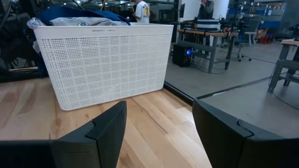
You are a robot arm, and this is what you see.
- closer to viewer the spot at x=98, y=46 vs the spot at x=285, y=58: spot at x=98, y=46
- Euclidean the basket at x=105, y=61–the spot at x=134, y=113 (centimetres): 15.9
- distance from camera to the basket at x=105, y=61 (centimetres): 39.5
- Euclidean distance the spot at x=78, y=106 to the spot at x=285, y=58 (centimetres): 280.2
- the spot at x=179, y=64 behind the spot at x=140, y=103 (depth) (centimetres): 322.0
- depth of the spot at x=134, y=113 (centimetres): 41.4
- depth of the spot at x=78, y=106 (centimetres): 41.6
